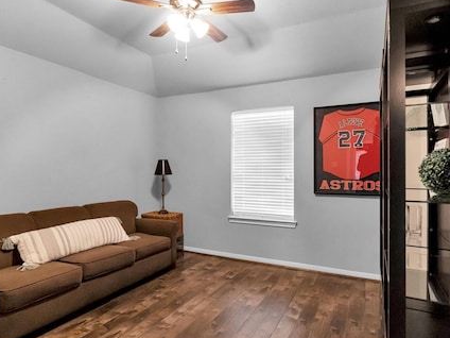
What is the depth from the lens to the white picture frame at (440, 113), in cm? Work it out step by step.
Opposite edges: (440, 102), (440, 127)
Actual size across the line of sight ~ 12.7 cm
Apparent size = 127 - 102 = 25 px
Focal length ~ 280 px
Distance = focal length * actual size / apparent size = 280 * 12.7 / 25 = 142.2 cm
